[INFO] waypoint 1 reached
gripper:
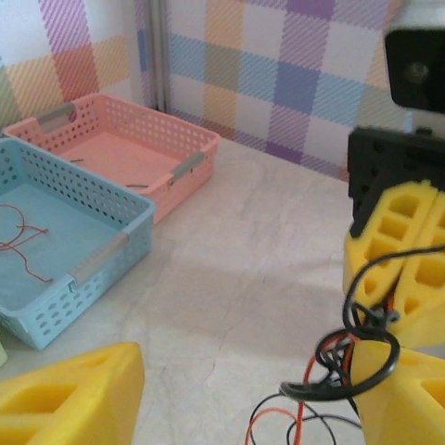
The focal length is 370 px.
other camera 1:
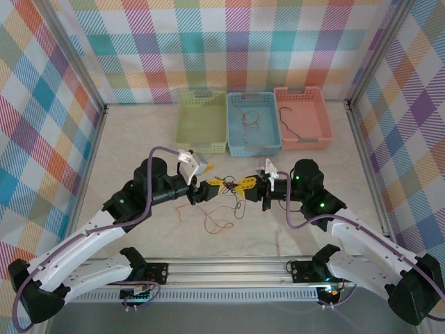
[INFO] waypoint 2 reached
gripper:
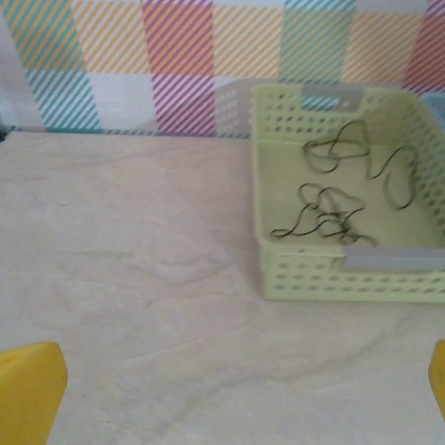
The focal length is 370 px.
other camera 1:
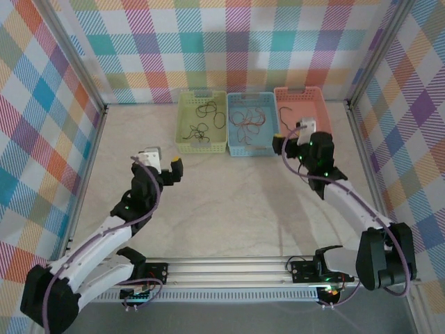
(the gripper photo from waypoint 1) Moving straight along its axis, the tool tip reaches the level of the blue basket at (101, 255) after 27.5 centimeters.
